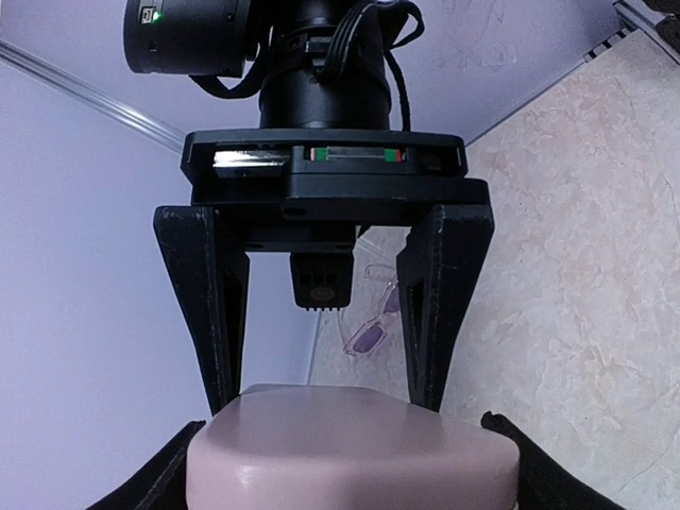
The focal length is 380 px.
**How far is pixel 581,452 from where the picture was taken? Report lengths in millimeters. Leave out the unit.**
236

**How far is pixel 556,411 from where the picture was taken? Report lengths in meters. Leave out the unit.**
0.275

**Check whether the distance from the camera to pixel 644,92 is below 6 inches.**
nope

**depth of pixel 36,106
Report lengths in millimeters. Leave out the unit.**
541

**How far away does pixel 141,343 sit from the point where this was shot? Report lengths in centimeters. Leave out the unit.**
53.7

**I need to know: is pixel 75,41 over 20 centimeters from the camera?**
yep

